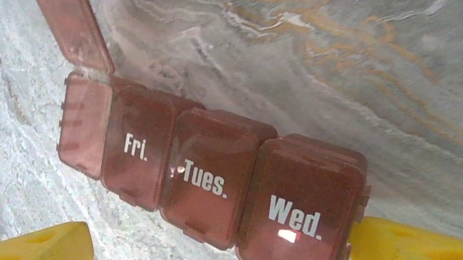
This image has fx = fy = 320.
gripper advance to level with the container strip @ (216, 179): 0.9 centimeters
